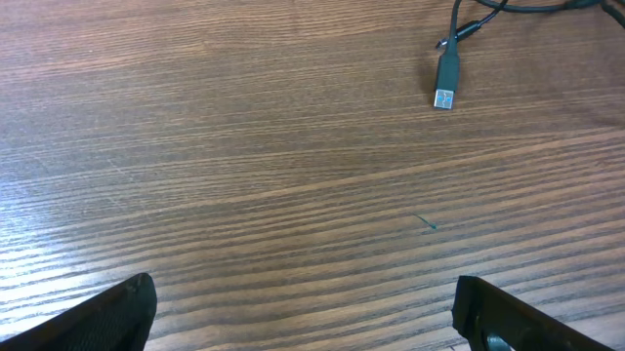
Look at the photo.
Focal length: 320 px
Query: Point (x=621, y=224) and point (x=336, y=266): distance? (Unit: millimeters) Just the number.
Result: 179
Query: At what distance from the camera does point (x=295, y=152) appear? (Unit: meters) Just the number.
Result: 0.210
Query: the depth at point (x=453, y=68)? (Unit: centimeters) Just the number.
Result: 22.0
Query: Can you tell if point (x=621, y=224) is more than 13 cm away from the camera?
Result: Yes
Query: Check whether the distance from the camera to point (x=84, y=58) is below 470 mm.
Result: Yes
